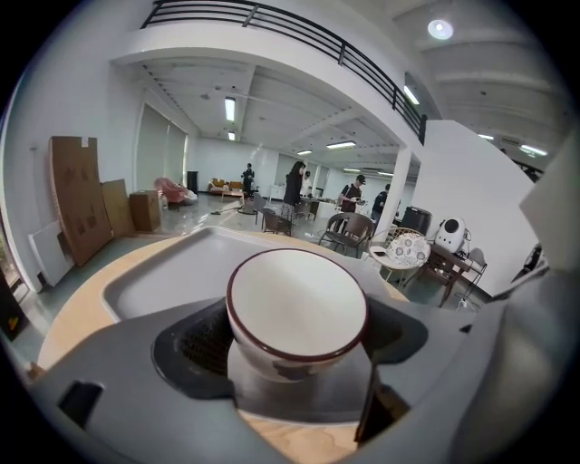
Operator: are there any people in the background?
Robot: yes, a few
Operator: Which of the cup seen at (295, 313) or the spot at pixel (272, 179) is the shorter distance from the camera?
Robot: cup seen at (295, 313)
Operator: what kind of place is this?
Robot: it's a big indoor room with white walls and an upper level with a black railing.
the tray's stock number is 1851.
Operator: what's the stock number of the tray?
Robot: 1851
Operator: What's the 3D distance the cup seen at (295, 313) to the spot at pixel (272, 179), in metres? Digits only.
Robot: 5.85
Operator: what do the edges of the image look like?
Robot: the corners are black and the view is bent, like a fisheye lens.
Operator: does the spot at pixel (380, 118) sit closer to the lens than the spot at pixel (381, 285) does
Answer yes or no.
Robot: No
